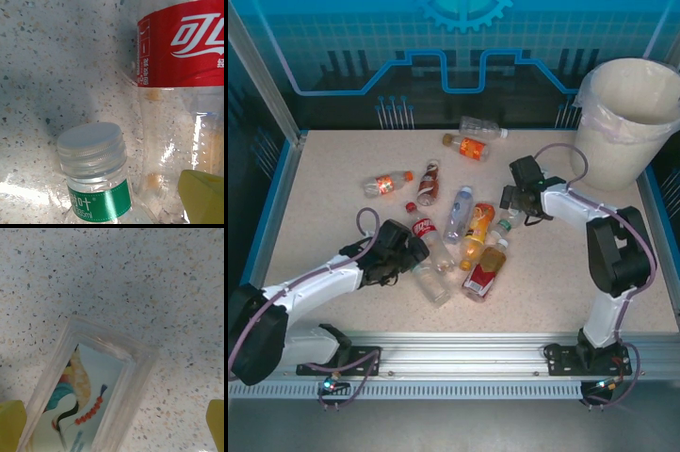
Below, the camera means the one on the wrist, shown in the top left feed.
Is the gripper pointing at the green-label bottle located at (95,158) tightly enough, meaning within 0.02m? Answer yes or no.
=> Yes.
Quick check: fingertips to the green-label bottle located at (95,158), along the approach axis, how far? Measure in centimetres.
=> 0.6cm.
